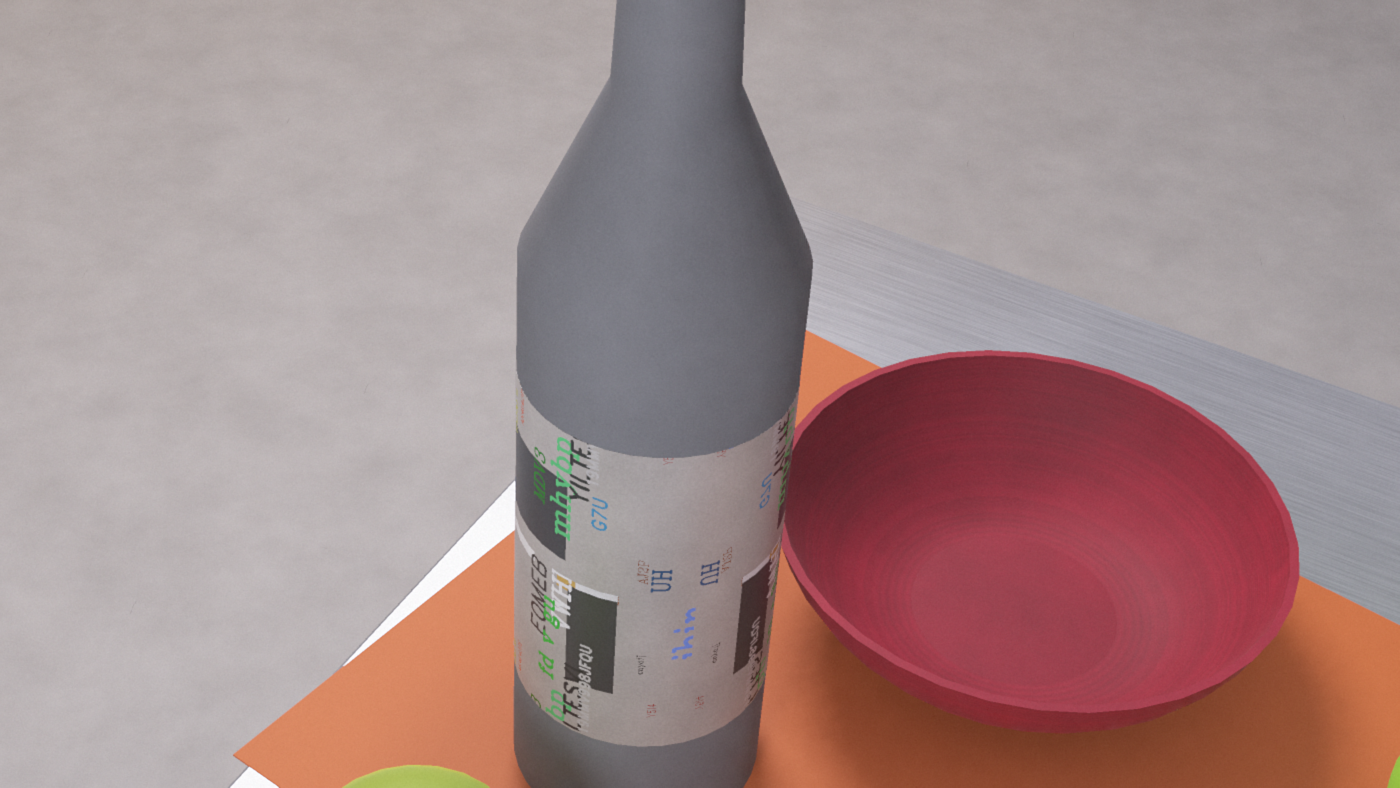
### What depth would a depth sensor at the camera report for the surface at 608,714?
60.8 cm

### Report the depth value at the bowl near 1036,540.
74.4 cm

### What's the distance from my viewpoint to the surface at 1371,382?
183.5 cm

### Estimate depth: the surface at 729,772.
64.1 cm

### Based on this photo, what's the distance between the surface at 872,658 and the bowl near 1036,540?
12.1 cm

